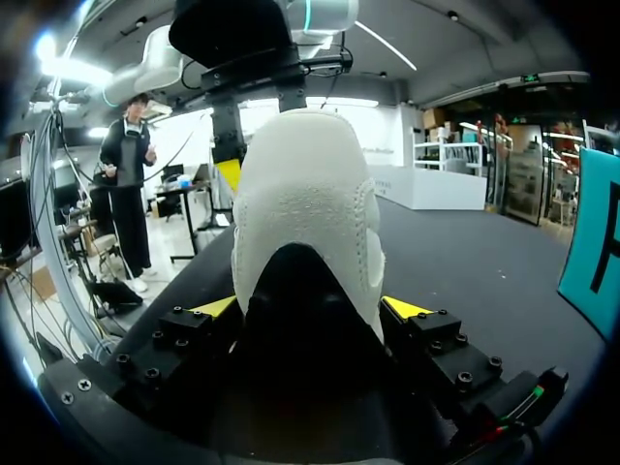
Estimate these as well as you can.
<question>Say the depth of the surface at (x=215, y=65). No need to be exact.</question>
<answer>In camera coordinates, the surface at (x=215, y=65) has a depth of 104 mm.</answer>
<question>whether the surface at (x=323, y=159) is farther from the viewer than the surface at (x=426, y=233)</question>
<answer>No</answer>
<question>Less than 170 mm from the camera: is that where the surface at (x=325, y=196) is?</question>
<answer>Yes</answer>
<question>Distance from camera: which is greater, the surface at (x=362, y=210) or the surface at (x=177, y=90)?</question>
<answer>When the surface at (x=362, y=210) and the surface at (x=177, y=90) are compared by camera distance, the farther is the surface at (x=177, y=90).</answer>
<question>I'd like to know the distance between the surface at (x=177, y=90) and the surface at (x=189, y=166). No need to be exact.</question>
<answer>In the real scene, the surface at (x=177, y=90) and the surface at (x=189, y=166) are separated by 2095 mm, point to point.</answer>
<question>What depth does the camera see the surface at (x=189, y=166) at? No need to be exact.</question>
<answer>From the viewpoint of this photo, the surface at (x=189, y=166) is 4139 mm away.</answer>
